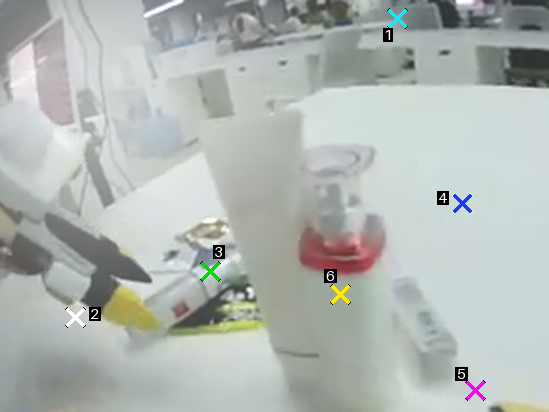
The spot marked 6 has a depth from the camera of 7 in.
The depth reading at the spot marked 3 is 15 in.
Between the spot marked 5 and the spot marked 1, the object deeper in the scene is the spot marked 1.
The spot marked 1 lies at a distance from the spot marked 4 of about 155 in.
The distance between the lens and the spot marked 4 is 17 in.
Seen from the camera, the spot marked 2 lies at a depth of 16 in.
